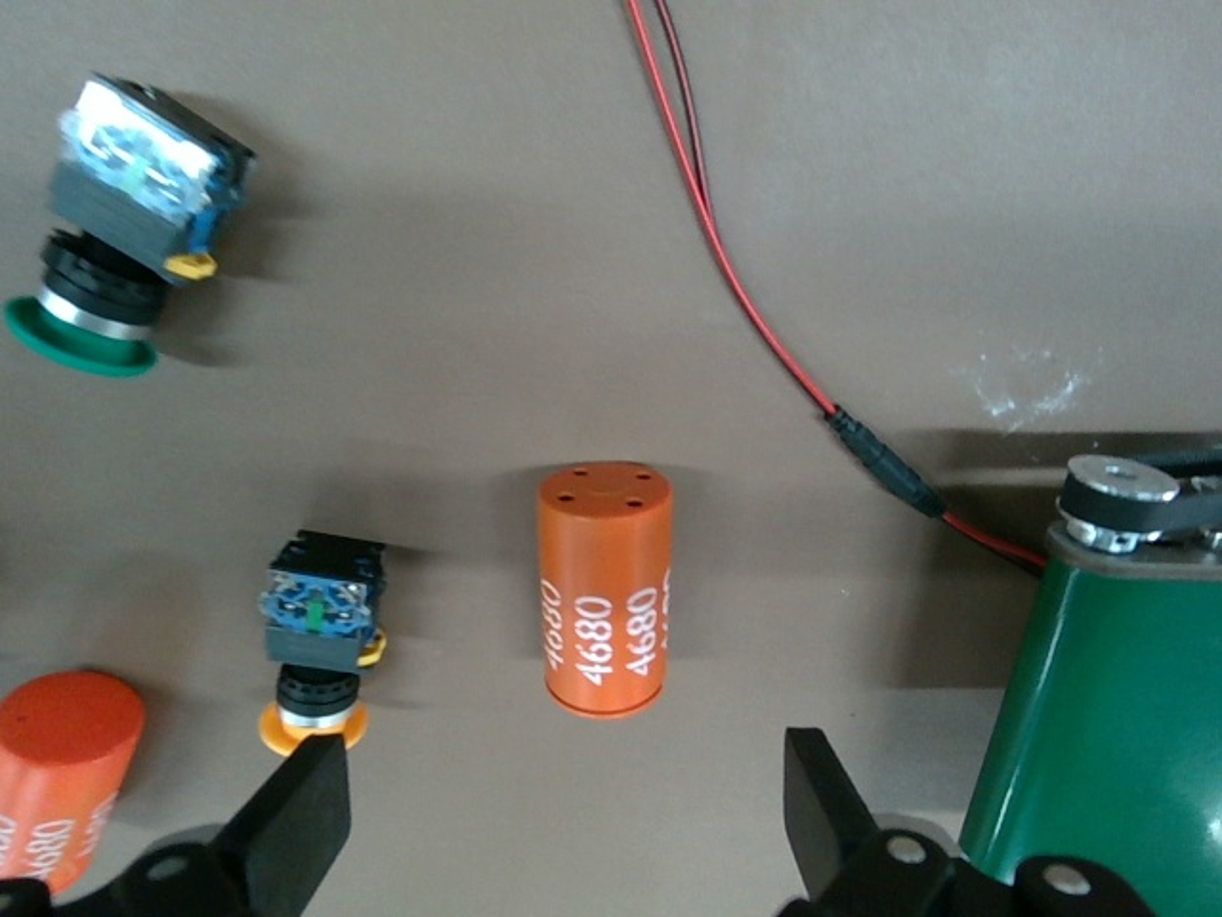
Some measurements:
The estimated depth of the orange-yellow-capped button at pixel (321, 631) from the camera is 25.7 cm.
A grasp on the orange cylinder at pixel (610, 595) requires a jaw opening of about 4.3 cm.
Judging from the image, the orange cylinder at pixel (610, 595) is about 8.8 cm long.
The distance of the long dark-green conveyor belt at pixel (1110, 726) from the green-capped button at pixel (119, 230) is about 33.5 cm.
